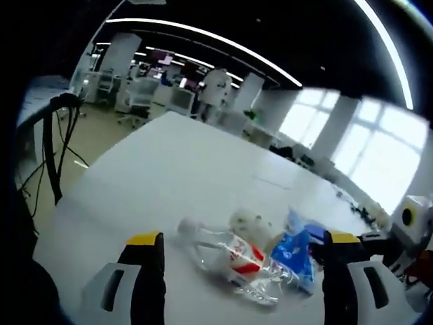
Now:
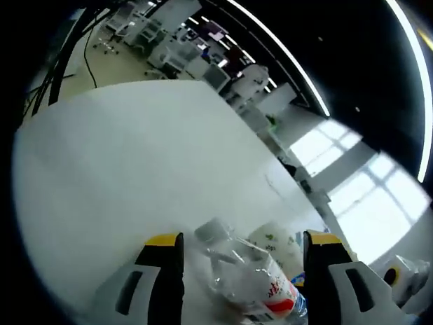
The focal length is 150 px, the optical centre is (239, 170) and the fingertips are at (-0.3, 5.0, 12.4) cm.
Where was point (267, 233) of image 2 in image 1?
[237, 218]
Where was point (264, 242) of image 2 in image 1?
[237, 226]
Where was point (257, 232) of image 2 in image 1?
[232, 220]
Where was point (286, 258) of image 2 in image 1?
[257, 233]
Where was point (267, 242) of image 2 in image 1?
[239, 225]
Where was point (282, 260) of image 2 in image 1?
[252, 236]
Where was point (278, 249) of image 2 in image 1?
[247, 228]
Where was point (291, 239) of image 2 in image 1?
[259, 218]
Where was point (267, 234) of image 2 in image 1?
[238, 219]
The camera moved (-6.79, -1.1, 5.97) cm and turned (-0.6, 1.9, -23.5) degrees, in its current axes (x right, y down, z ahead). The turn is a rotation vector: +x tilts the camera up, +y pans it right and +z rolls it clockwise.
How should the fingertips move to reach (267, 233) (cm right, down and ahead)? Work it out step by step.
In image 1: (237, 218)
Lens distortion: small
Without the rotation = (237, 218) rotated by (0.6, -1.9, 23.5) degrees = (214, 211)
Shift in x = 214 - 267 = -53 px
Pixels from centre = 214 - 239 = -25 px
Depth = (focal length * move right - pixels from centre * move ahead) / shift = (150 * (-6.79) - (-25) * 5.97) / (-53) = (-1018.5 - (-149.25)) / (-53) = -869.25 / (-53) = 16.4 cm
Right of the camera ≈ 3.3 cm
Down from the camera ≈ 7.4 cm
From the fingertips = (right, down, depth) - fingertips = (3.3, 7.4, 16.4) - (-0.3, 5.0, 12.4) = (3.6, 2.4, 4.0) cm
Would the fingertips close on that exact spot? no
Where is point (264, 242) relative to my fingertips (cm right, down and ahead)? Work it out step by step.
In image 1: (237, 226)
Lens distortion: small
Without the rotation = (237, 226) rotated by (0.6, -1.9, 23.5) degrees = (210, 218)
Shift in x = 210 - 264 = -54 px
Pixels from centre = 210 - 239 = -29 px
Depth = (focal length * move right - pixels from centre * move ahead) / shift = (150 * (-6.79) - (-29) * 5.97) / (-54) = (-1018.5 - (-173.13)) / (-54) = -845.37 / (-54) = 15.7 cm
Right of the camera ≈ 2.9 cm
Down from the camera ≈ 8.3 cm
From the fingertips = (right, down, depth) - fingertips = (2.9, 8.3, 15.7) - (-0.3, 5.0, 12.4) = (3.2, 3.3, 3.3) cm
Would the fingertips close on that exact spot? no
